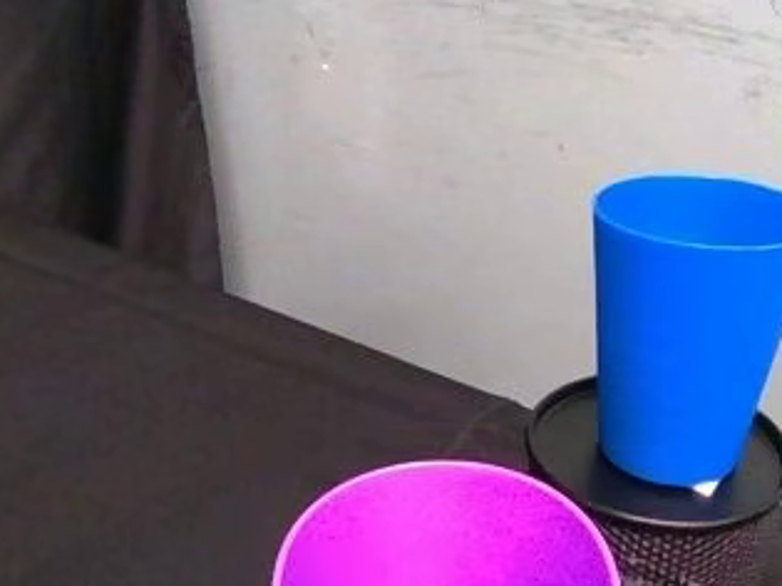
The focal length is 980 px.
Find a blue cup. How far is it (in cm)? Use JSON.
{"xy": [703, 256], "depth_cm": 25.3}
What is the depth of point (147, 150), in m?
0.961
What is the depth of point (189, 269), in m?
0.989
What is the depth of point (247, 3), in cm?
90.4
